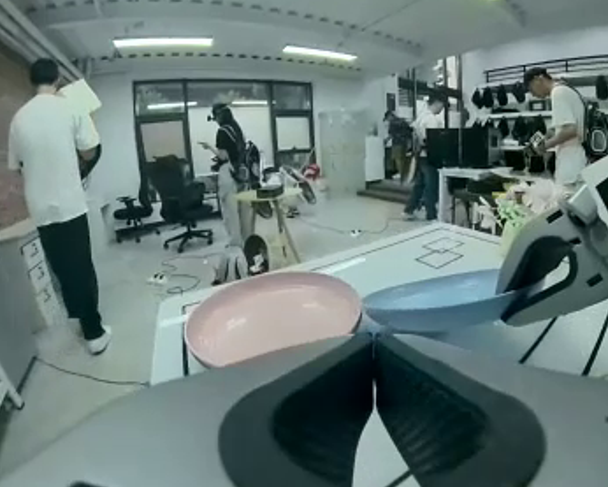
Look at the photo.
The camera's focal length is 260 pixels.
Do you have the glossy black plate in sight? Nope.
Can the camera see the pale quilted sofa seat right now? Nope.
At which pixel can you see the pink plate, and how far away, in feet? (273, 317), 1.5 feet
